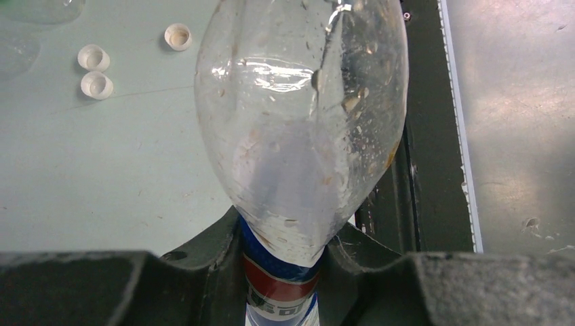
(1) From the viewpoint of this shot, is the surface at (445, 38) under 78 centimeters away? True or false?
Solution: true
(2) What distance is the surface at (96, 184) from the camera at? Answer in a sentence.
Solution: The camera depth at the surface at (96, 184) is 33.4 centimeters.
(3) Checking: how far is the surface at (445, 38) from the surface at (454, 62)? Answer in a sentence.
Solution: From the surface at (445, 38) to the surface at (454, 62) it is 3.2 centimeters.
